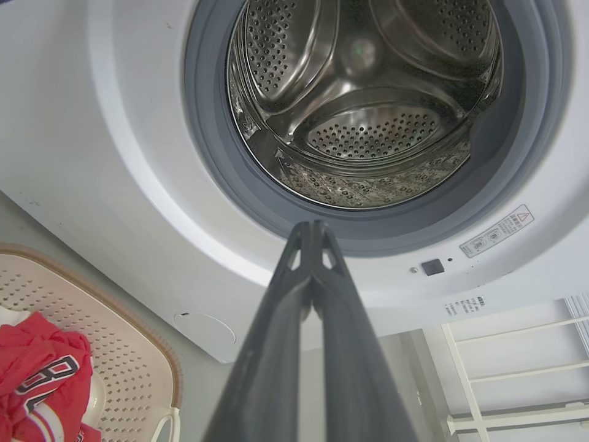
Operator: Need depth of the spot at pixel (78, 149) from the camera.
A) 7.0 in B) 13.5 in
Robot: B) 13.5 in
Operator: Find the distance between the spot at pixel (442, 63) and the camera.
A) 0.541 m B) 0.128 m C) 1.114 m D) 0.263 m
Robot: A) 0.541 m
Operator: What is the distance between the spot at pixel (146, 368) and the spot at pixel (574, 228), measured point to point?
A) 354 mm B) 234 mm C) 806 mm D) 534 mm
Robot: D) 534 mm
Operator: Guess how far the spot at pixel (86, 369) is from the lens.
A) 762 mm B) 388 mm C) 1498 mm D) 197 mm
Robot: B) 388 mm
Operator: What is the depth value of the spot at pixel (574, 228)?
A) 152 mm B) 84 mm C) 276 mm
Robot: C) 276 mm
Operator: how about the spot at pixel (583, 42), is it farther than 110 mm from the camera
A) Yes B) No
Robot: A) Yes
